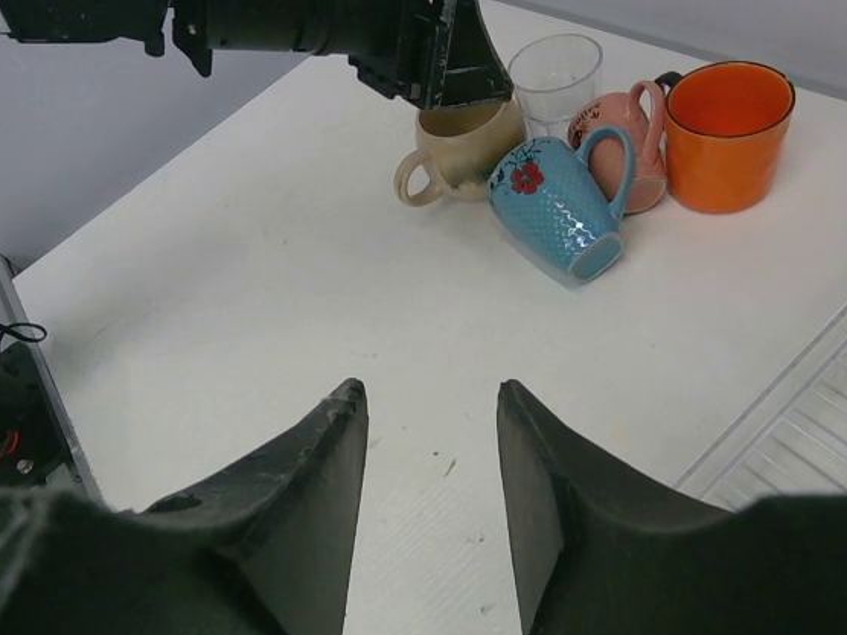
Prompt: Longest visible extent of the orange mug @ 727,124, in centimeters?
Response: 11.4

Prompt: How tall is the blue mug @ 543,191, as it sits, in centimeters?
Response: 8.3

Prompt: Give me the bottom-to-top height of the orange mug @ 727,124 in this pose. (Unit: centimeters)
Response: 8.5

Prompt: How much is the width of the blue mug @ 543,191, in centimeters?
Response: 10.6

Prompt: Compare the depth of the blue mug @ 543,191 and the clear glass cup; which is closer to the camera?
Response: blue mug

